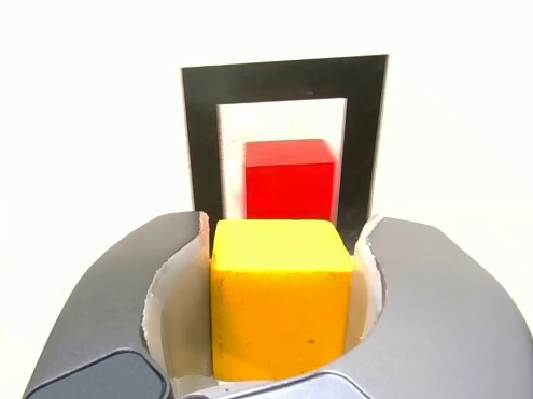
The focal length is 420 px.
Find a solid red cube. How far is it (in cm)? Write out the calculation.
Location: (290, 173)
Opposite edges: (245, 178), (334, 179)
Size in pixels = √((334 − 245)² + (179 − 178)²) = 89 px
Real size ≈ 3.9 cm
Depth = focal length × real size ÷ size in pixels = 420 × 3.9 ÷ 89 = 18.4 cm
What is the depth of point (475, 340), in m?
0.065
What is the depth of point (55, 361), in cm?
7.3
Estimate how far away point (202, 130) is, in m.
0.217
